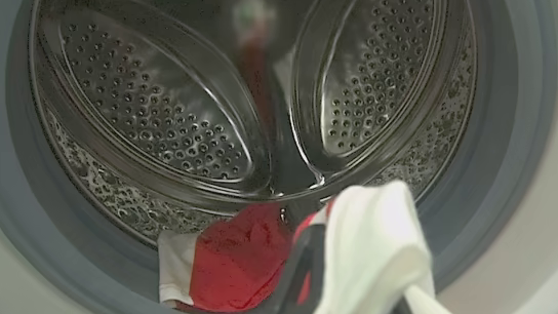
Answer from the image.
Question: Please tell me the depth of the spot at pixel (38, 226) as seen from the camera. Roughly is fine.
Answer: 30 cm

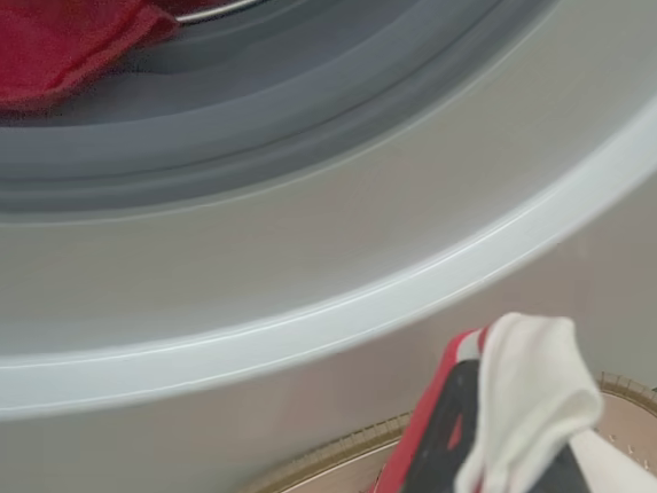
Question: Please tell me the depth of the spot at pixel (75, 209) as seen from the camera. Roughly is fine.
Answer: 21 cm

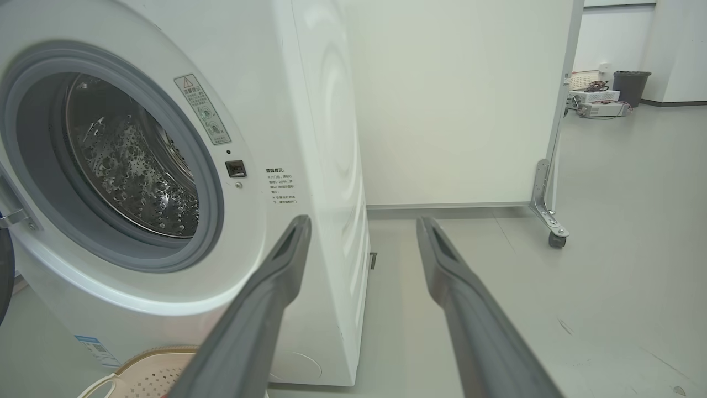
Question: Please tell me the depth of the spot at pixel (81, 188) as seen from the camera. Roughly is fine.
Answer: 46 cm

